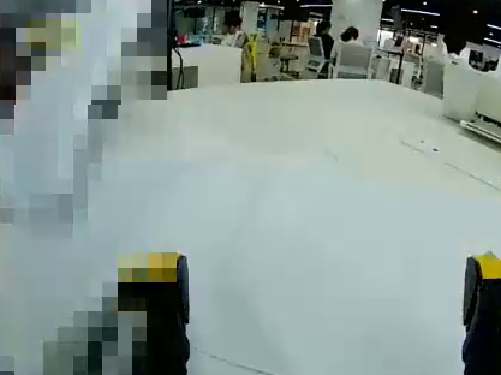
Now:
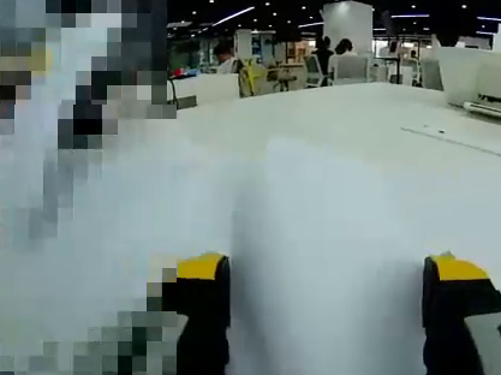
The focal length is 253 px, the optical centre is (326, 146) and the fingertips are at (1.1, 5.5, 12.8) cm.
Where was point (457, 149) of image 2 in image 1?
[445, 170]
